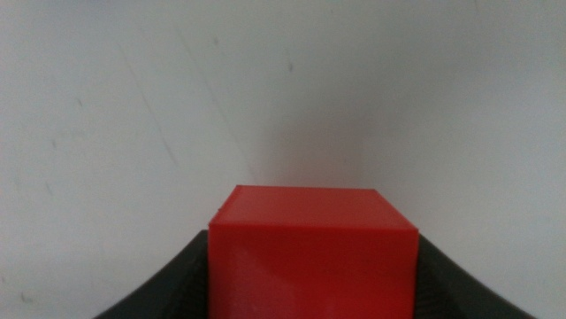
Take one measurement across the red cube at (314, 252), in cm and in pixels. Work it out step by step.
True size ≈ 5.2 cm
Opposite edges: (208, 252), (416, 252)
Size in pixels = 416 - 208 = 208 px
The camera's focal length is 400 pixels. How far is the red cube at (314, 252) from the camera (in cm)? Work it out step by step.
Depth = focal length × true size / size in pixels = 400 × 5.2 / 208 = 10.0 cm
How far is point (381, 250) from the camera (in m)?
0.10
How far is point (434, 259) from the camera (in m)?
0.10
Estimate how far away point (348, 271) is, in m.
0.10
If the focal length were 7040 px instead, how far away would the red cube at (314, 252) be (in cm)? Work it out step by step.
Depth = focal length × true size / size in pixels = 7040 × 5.2 / 208 = 176.0 cm
